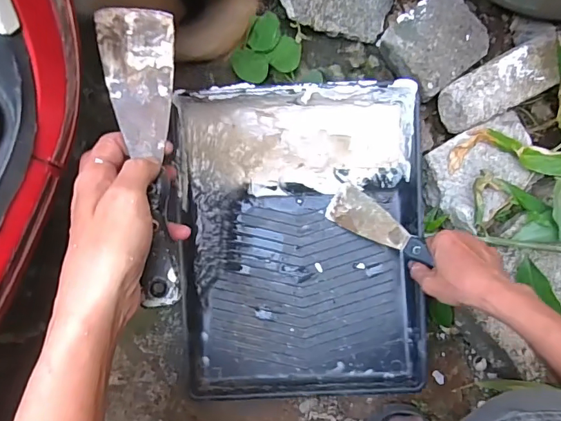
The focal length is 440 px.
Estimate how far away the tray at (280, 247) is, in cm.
51.6
